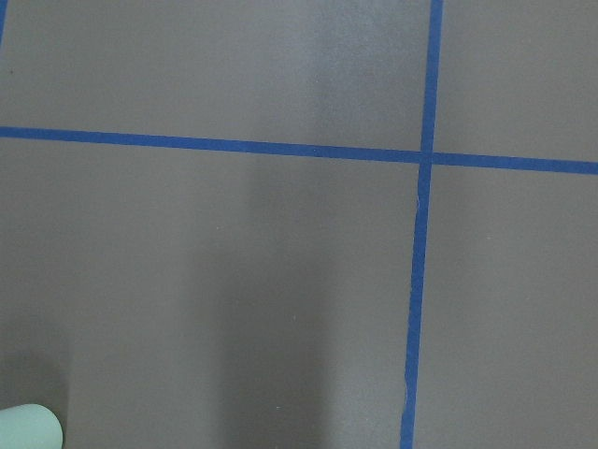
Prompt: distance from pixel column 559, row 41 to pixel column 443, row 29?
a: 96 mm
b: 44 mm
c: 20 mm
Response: a

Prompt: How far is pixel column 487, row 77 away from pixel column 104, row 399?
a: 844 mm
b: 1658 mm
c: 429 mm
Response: c

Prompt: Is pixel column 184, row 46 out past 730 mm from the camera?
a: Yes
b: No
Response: b

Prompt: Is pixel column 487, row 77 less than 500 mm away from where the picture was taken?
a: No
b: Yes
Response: b

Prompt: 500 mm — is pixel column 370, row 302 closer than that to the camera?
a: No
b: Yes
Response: b

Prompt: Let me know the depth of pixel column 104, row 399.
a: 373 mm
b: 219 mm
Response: a

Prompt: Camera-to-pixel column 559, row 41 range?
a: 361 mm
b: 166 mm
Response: a

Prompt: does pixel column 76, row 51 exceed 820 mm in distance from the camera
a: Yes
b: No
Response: b

